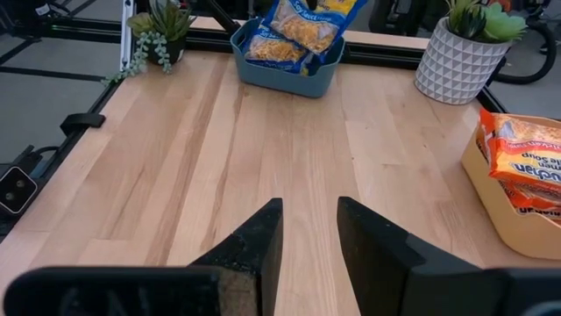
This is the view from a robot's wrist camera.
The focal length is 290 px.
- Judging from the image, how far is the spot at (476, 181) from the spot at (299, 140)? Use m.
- 0.264 metres.
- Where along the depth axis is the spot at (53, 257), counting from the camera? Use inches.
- 11.8 inches.
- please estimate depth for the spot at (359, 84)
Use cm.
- 58.6 centimetres.
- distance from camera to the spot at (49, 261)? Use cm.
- 29.7 centimetres.
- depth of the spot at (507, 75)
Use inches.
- 94.1 inches.
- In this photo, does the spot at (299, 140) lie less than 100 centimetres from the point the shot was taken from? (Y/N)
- Y.
